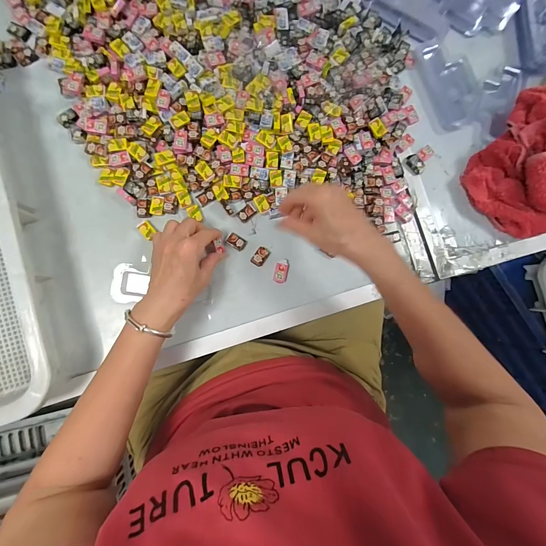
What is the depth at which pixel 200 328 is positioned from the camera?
1.373 feet

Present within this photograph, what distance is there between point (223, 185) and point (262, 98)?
13.5 centimetres

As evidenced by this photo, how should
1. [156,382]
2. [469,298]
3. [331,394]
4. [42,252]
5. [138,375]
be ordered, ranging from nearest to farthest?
[138,375]
[331,394]
[42,252]
[156,382]
[469,298]

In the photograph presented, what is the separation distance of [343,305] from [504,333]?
0.642m

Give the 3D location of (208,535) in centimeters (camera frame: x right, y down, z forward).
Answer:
(-4.2, 17.0, 19.4)

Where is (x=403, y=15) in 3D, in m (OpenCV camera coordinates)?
(0.212, -0.417, 0.484)

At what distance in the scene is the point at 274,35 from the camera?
1.414ft

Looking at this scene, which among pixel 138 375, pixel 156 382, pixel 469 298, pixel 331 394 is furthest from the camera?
pixel 469 298

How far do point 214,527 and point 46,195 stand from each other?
0.452 metres

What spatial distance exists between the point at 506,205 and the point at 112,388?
1.831ft

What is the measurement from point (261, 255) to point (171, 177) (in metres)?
0.168

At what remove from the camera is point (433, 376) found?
0.317 meters

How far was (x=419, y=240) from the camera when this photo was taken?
45.1 cm

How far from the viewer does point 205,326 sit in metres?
0.421

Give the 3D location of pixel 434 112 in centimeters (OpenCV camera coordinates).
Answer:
(25.3, -25.1, 46.8)

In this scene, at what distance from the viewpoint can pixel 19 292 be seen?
13.16 inches

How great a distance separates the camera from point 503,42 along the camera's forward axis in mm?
483

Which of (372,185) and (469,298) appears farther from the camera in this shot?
(469,298)

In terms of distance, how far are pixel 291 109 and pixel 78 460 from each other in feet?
1.602

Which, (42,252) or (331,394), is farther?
(42,252)

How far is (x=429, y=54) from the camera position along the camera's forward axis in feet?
1.550

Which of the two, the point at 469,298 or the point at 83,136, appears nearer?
the point at 83,136

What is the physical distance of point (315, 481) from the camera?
0.213m
